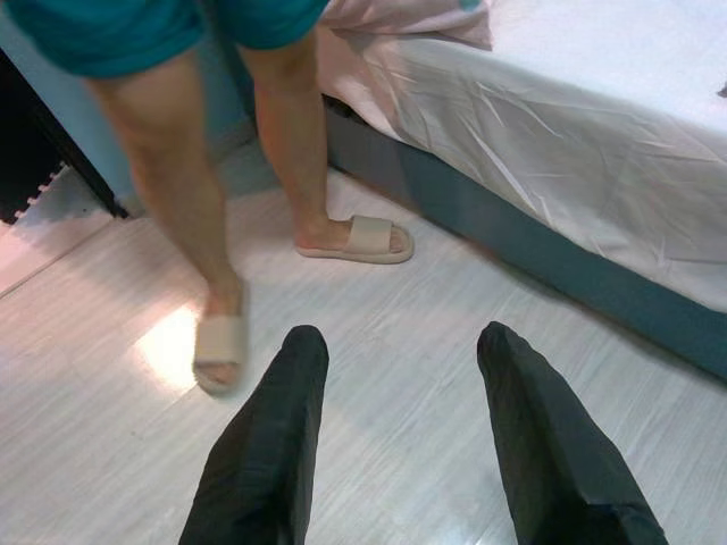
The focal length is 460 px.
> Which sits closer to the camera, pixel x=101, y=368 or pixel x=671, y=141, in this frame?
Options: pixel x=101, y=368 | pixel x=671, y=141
pixel x=671, y=141
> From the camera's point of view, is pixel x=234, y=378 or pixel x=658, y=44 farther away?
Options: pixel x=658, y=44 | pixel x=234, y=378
pixel x=234, y=378
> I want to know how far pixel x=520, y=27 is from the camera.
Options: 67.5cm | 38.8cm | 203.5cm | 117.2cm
67.5cm
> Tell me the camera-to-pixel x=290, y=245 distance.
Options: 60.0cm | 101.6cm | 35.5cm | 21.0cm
101.6cm
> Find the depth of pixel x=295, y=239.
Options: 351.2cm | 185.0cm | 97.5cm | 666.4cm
97.5cm
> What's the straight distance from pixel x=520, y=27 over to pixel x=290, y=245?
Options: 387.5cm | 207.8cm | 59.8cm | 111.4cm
59.8cm
